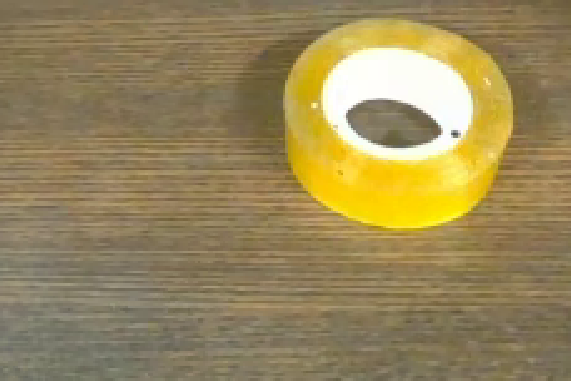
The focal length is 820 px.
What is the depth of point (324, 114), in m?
0.20
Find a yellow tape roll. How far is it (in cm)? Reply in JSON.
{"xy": [404, 61], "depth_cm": 21.2}
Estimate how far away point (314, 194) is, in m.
0.21
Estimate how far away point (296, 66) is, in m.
0.21
